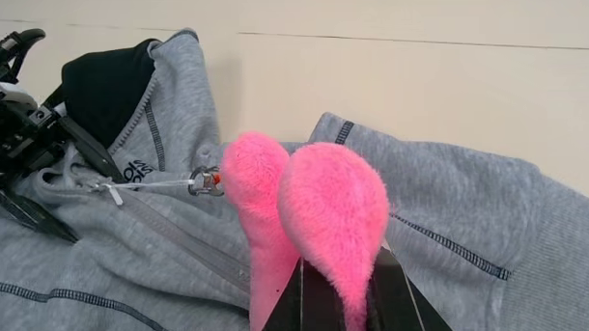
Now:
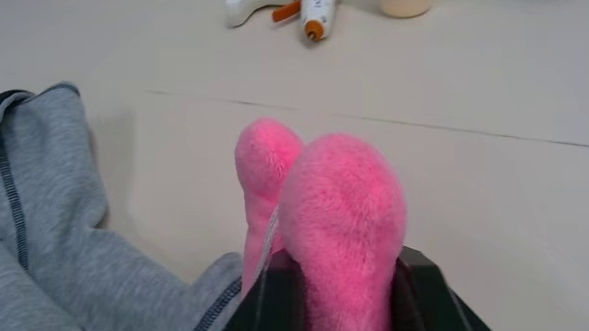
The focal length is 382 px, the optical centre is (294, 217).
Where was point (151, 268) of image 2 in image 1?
hidden
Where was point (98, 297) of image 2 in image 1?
hidden
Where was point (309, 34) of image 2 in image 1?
out of view
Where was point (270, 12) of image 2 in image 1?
out of view
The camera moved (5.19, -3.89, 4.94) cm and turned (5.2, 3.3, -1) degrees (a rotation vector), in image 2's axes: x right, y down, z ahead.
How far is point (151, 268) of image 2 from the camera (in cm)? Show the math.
Same point in image 1: hidden, so can't triangulate
Depth by eye ≈ 21.4 cm
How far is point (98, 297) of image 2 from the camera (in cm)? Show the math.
Same point in image 1: hidden, so can't triangulate
Depth by eye ≈ 20.1 cm
